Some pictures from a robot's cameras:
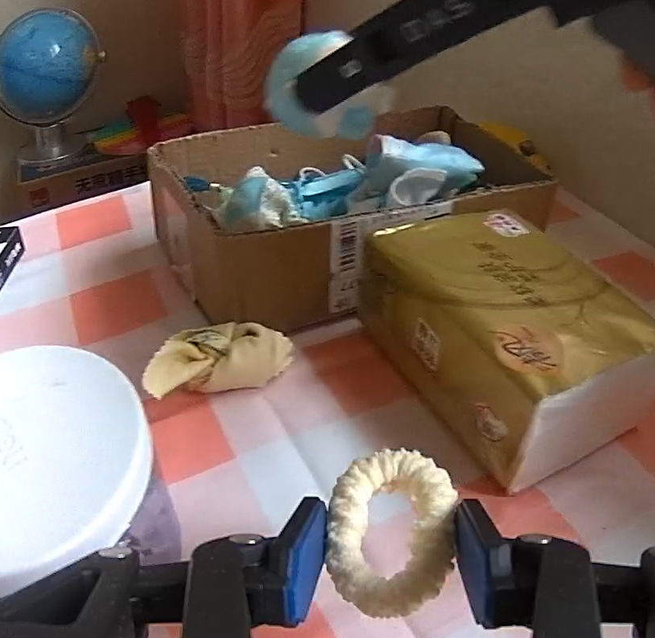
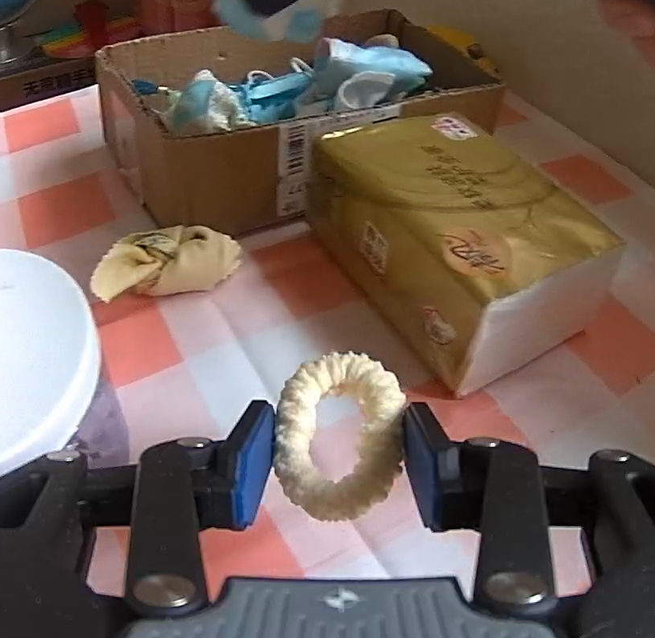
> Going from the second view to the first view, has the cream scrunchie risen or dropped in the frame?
Dropped
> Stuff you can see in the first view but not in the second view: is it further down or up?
Up
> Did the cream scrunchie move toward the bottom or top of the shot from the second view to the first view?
Bottom
